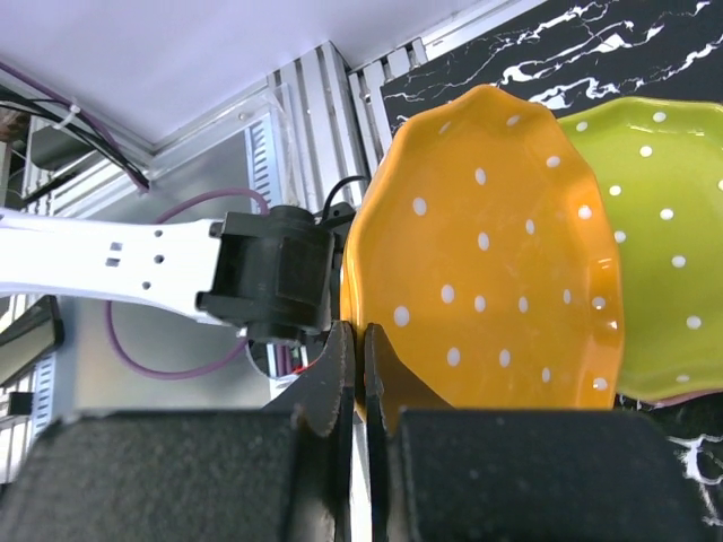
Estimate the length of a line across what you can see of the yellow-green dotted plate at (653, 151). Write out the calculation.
Actual span ≈ 19.4 cm
Edge pixels: (641, 98), (641, 399)
Span in the image = 399 − 98 = 301 px
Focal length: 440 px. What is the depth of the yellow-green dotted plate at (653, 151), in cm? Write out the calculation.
Distance from the camera = focal length × actual span / span in the image = 440 × 19.4 / 301 = 28.4 cm
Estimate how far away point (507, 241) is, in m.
0.20
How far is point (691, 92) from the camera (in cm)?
32.0
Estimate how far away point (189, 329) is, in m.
0.48
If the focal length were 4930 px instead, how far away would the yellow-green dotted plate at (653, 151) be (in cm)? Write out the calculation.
Distance from the camera = focal length × actual span / span in the image = 4930 × 19.4 / 301 = 317.7 cm
